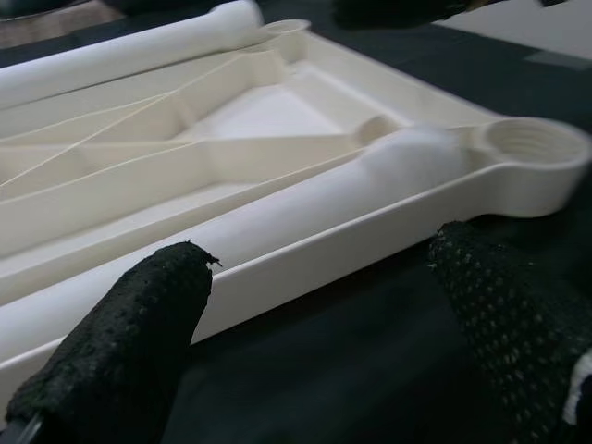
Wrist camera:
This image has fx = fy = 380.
Looking at this photo, what's the depth of point column 528, row 129 (metres)? A rough figure will do. Return JSON. Answer: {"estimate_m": 0.20}
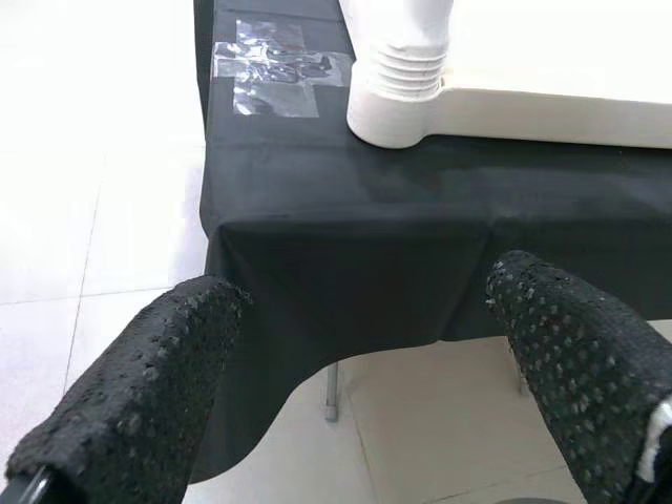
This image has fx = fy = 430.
Looking at this photo, what's the depth of point column 539, row 293 (metres)? A rough figure will do. Return JSON. Answer: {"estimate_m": 0.08}
